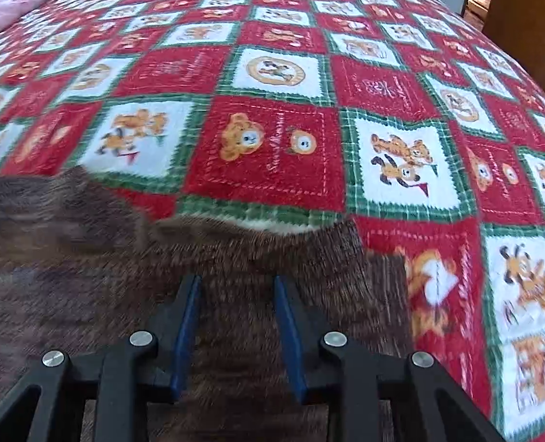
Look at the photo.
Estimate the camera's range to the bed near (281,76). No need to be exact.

23 cm

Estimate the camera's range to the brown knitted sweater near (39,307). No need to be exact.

11 cm

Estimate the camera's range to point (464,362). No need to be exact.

12 cm

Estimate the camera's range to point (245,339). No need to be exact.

11 cm

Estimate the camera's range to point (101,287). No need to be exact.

11 cm

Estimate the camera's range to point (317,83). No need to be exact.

23 cm

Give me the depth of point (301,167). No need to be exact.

18 cm

